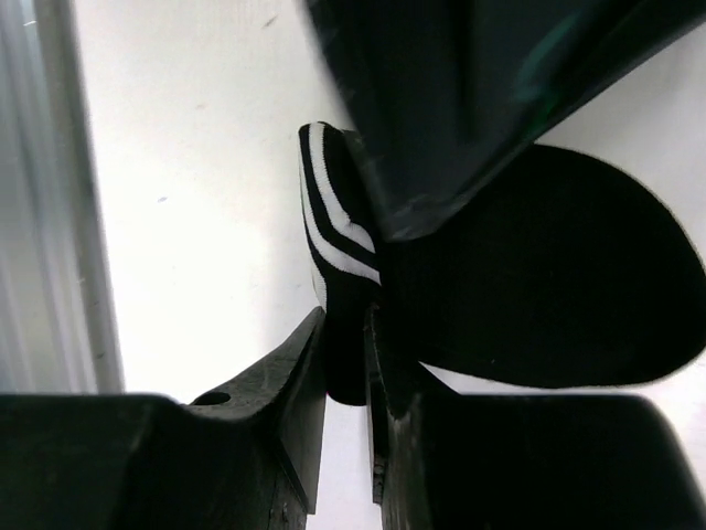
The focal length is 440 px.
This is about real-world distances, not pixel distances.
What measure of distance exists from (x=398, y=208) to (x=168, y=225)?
0.114m

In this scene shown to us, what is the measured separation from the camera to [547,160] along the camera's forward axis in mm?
137

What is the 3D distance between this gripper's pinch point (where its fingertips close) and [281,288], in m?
0.039

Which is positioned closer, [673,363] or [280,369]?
[280,369]

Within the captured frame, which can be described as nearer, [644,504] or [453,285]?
[644,504]

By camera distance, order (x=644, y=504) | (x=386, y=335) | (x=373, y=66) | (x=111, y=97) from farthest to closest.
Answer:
(x=111, y=97) > (x=386, y=335) > (x=373, y=66) > (x=644, y=504)

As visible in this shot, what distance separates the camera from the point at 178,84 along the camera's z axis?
6.14 inches

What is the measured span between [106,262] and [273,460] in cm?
16.2

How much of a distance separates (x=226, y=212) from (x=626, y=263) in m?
0.144

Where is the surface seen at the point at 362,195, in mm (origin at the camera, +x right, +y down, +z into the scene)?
(0, -21, 135)

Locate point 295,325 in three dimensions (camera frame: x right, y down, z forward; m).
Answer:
(-0.028, 0.026, 0.181)

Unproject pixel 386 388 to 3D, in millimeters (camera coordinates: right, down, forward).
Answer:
(5, 23, 81)

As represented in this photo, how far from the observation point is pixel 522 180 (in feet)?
0.458

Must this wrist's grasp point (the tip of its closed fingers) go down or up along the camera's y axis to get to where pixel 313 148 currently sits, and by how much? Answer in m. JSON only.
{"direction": "up", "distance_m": 0.052}

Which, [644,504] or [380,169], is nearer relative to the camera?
[644,504]

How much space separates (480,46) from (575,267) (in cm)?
9.8

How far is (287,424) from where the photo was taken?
78 mm

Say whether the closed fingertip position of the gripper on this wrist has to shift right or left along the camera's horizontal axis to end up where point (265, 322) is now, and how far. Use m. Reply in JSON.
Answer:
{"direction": "left", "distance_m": 0.036}

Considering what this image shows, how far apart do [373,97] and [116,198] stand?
5.75 inches

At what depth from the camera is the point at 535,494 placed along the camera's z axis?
0.030m

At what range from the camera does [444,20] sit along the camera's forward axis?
0.217 feet

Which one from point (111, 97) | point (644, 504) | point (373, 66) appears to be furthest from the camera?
point (111, 97)

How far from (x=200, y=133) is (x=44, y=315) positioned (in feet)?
0.423

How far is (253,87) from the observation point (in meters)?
0.151

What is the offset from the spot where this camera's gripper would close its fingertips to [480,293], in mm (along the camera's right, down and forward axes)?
(47, -8, 2)

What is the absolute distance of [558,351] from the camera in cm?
15.4

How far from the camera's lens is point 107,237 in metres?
0.187
